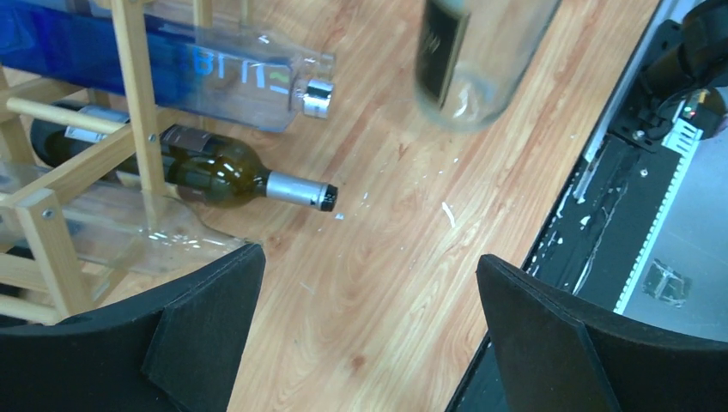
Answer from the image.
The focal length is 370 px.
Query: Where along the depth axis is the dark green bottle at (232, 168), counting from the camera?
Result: I'd estimate 35.4 cm.
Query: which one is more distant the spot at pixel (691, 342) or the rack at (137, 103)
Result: That's the rack at (137, 103).
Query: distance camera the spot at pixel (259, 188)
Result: Somewhere near 36.6 cm.
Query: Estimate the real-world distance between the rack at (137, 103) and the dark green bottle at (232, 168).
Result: About 9.8 cm, straight-line.
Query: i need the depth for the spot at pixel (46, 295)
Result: Its depth is about 29.7 cm.
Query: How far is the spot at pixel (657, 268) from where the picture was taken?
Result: Estimated at 46.8 cm.
